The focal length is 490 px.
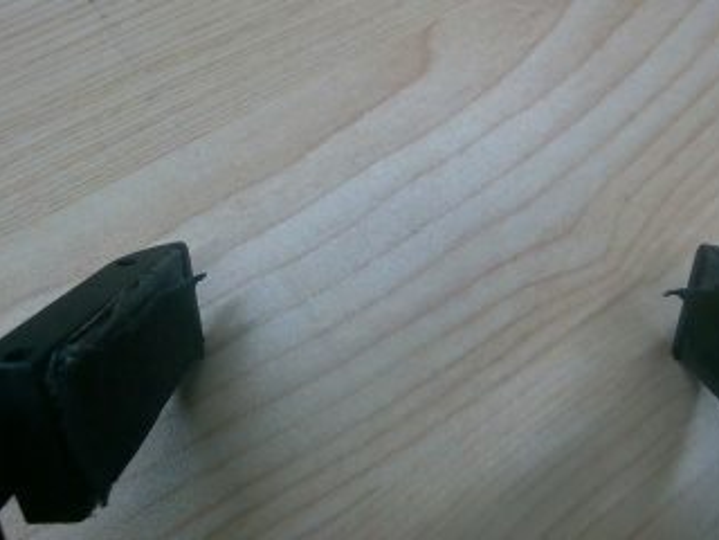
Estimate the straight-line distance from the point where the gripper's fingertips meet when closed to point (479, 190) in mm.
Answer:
22

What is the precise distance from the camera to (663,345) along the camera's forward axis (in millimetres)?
97

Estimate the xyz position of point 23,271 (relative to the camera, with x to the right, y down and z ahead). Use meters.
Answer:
(-0.073, 0.000, 0.112)

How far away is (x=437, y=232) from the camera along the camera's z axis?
0.356 feet

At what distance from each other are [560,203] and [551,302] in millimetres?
24

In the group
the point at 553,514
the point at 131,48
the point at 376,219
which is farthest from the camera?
the point at 131,48

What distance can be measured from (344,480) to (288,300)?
0.038 metres

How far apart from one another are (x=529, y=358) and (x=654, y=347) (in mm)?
27

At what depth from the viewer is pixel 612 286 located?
101mm

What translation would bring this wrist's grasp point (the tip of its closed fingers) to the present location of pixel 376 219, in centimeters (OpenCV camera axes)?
(-1.5, -1.3, 0.0)

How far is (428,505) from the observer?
9.1 centimetres

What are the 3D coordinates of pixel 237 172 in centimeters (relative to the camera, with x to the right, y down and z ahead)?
(-2.8, -2.3, 11.7)

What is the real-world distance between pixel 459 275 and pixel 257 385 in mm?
48

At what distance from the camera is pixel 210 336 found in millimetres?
104

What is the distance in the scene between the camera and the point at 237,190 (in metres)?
0.116

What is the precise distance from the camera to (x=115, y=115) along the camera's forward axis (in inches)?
4.91

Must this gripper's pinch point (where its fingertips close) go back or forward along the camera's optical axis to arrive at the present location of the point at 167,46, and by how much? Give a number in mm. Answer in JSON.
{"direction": "forward", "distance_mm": 21}

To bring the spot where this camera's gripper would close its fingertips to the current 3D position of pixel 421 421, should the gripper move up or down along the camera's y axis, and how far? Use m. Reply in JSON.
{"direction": "down", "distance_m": 0.028}

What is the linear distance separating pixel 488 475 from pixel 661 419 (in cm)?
3.7

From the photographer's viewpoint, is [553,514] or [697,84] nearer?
[553,514]

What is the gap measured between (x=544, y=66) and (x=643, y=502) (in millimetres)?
103

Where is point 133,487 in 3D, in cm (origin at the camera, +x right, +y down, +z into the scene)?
(-4.2, 4.1, 9.5)

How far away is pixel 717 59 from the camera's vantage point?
0.120 meters

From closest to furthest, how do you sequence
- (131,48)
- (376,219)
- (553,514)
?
1. (553,514)
2. (376,219)
3. (131,48)

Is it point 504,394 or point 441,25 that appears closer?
point 504,394

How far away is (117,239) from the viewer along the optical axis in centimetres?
11.4

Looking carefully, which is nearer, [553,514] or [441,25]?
[553,514]
